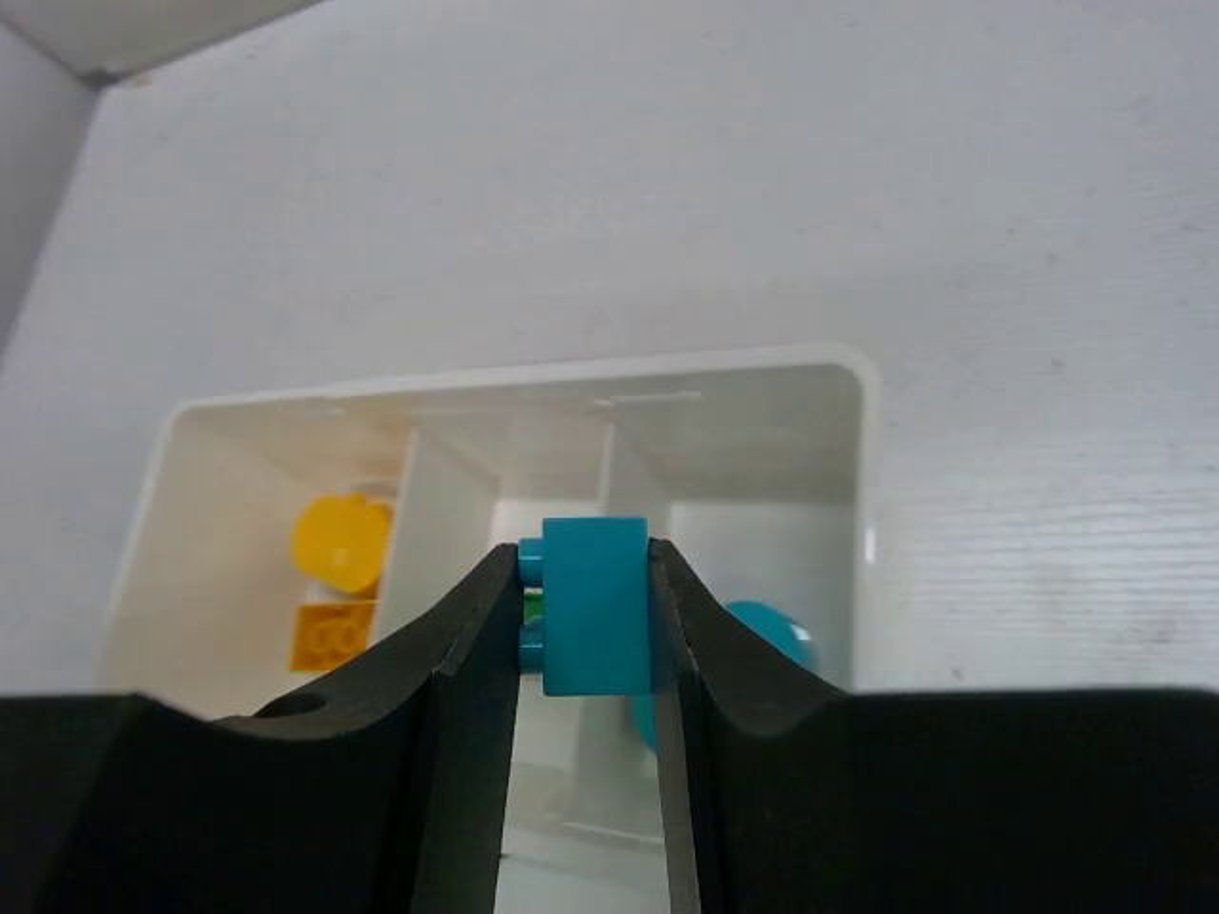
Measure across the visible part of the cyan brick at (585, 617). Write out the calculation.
Physical size ≈ 3.1 cm
Edges: (585, 518), (585, 695)
Size in the image = 695 - 518 = 177 px
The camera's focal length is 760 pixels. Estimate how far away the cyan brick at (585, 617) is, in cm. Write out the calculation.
Depth = focal length · physical size / size in the image = 760 · 3.1 / 177 = 13.3 cm
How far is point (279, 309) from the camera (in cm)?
46.4
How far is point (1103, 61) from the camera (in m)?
0.297
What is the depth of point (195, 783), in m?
0.038
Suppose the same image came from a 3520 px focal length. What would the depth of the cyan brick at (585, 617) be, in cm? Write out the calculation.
Depth = focal length · physical size / size in the image = 3520 · 3.1 / 177 = 61.6 cm
